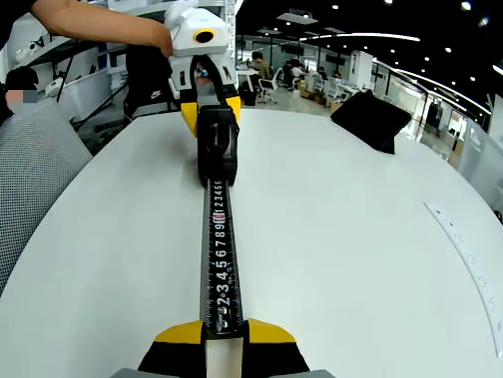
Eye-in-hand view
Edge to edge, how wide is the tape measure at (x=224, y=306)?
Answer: 2.4cm
